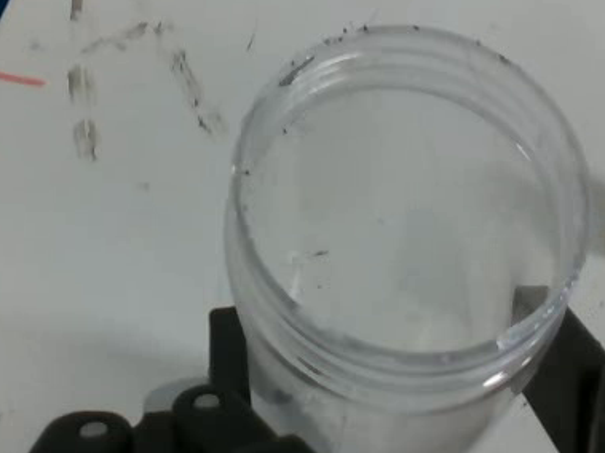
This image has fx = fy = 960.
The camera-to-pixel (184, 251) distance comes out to 15.5 in.
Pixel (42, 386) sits 14.3 in from the camera.
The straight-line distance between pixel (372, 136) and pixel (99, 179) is 9.6 in.
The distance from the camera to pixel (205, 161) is 16.4 in.
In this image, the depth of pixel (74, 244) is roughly 15.5 in.
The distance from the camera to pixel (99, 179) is 16.1 in.
